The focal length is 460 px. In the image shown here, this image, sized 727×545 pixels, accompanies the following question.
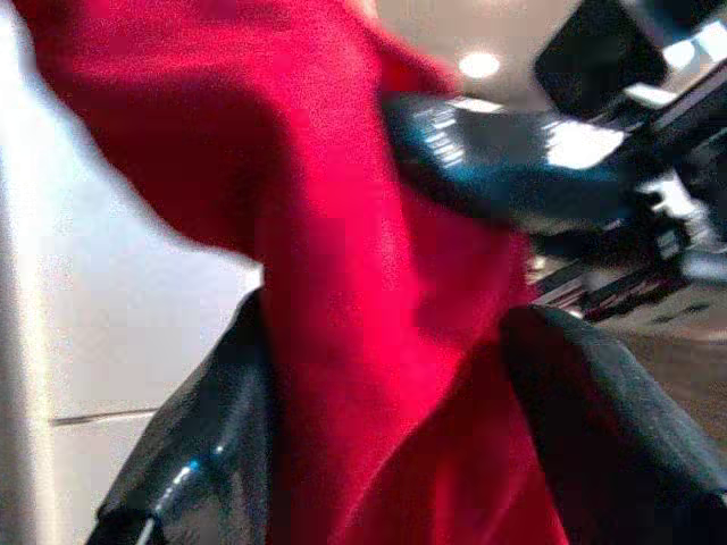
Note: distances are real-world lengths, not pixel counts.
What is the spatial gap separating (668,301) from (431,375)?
3.08 inches

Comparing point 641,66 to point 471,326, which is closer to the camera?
point 471,326

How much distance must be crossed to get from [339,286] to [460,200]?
1.53 inches

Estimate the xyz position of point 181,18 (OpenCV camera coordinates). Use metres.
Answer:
(-0.028, -0.038, 0.070)

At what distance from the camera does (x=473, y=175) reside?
91 mm

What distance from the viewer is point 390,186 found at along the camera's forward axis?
0.079m

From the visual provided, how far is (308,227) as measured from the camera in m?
0.066

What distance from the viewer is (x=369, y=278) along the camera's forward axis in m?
0.068

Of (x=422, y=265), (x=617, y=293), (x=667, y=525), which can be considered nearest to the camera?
(x=667, y=525)

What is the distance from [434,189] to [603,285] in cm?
7.1

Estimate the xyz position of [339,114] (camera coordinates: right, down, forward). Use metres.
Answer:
(-0.004, -0.024, 0.070)

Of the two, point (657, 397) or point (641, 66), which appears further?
point (641, 66)

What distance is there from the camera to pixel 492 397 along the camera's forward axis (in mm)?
95

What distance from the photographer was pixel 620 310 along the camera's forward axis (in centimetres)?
12.9

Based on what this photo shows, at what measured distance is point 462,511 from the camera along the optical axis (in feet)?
0.311

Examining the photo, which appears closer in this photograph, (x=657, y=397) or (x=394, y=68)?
(x=657, y=397)

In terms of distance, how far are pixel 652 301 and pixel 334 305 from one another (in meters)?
0.097

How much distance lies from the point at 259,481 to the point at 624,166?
0.100 meters

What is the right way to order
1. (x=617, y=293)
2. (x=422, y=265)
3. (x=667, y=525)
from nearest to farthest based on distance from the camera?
(x=667, y=525) → (x=422, y=265) → (x=617, y=293)

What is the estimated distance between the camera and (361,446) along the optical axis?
7.0 cm

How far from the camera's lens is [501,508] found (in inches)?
3.62

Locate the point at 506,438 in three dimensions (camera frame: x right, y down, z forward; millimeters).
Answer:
(28, 34, 93)

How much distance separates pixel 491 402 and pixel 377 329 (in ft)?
0.129
